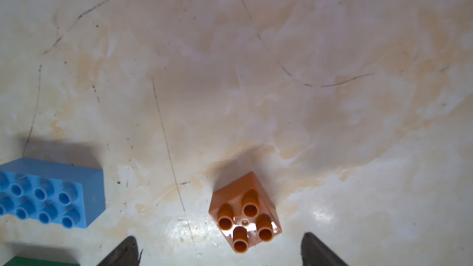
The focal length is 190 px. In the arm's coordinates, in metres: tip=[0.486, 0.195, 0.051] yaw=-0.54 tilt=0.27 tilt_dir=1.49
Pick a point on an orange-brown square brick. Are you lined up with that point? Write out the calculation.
Orange-brown square brick: pixel (244, 211)
Going straight down, the gripper lands at: (222, 228)
Offset right in the image ≈ 0.012 m
Offset up in the image ≈ 0.011 m
Image right, in the arm's axes = (cos(yaw), sin(yaw)) = (cos(-0.54), sin(-0.54)) = (0.858, -0.514)
Image up, in the arm's axes = (-sin(yaw), cos(yaw)) = (0.514, 0.858)
Move = offset right * image right + offset up * image up = 0.012 * (0.858, -0.514) + 0.011 * (0.514, 0.858) = (0.016, 0.003) m
Goal = tip + move = (0.486, 0.195) + (0.016, 0.003) = (0.502, 0.198) m
Length of the move = sqrt(0.016^2 + 0.003^2) = 0.016 m
Lined up (within 0.02 m)? 0.016 < 0.02, so yes
